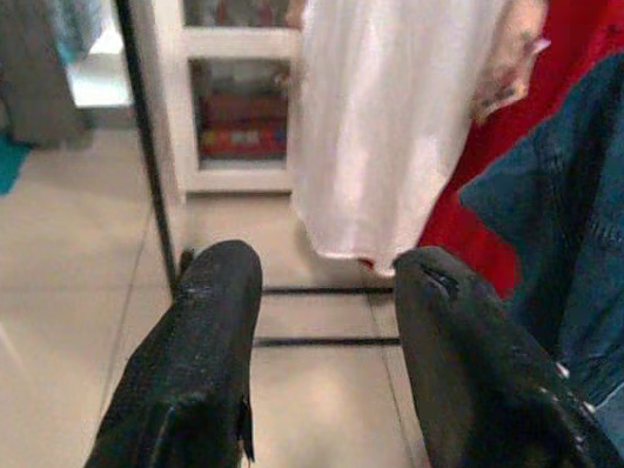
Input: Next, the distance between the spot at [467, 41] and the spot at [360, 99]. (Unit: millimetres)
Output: 171 mm
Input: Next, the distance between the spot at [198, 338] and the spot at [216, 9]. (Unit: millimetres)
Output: 1051 mm
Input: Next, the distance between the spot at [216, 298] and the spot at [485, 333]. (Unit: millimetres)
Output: 41 mm
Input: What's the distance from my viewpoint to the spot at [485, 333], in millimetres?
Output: 68 mm
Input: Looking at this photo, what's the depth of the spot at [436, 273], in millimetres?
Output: 84 mm
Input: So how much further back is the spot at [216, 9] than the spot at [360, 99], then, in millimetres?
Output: 303 mm
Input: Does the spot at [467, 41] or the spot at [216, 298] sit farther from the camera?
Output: The spot at [467, 41]
